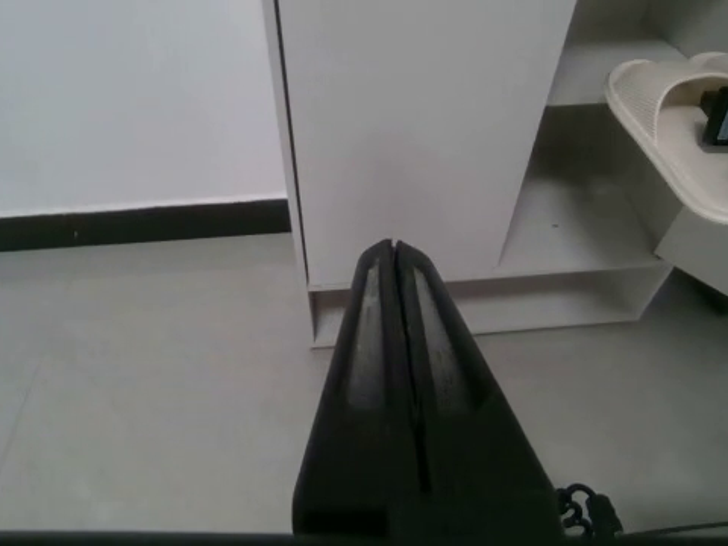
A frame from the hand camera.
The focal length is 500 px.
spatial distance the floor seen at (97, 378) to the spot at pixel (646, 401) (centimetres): 85.0
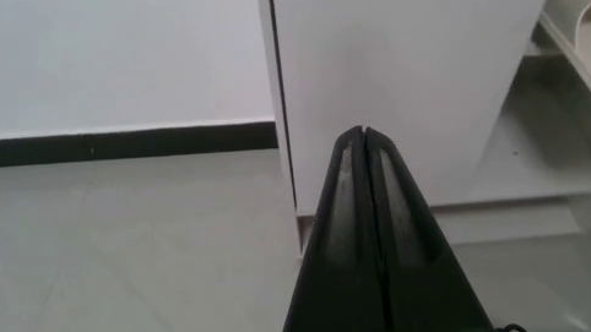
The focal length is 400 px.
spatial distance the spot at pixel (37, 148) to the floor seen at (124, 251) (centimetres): 30.7
